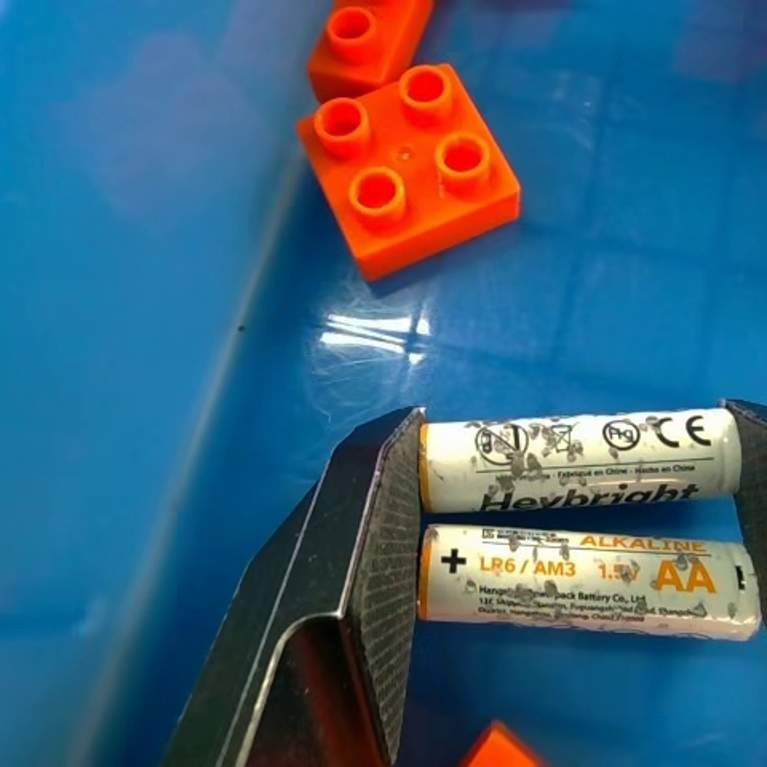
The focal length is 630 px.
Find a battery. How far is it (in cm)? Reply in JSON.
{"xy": [641, 584], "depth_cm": 9.1}
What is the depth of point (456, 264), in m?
0.12
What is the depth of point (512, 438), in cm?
9.8
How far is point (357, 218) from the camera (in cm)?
10.5
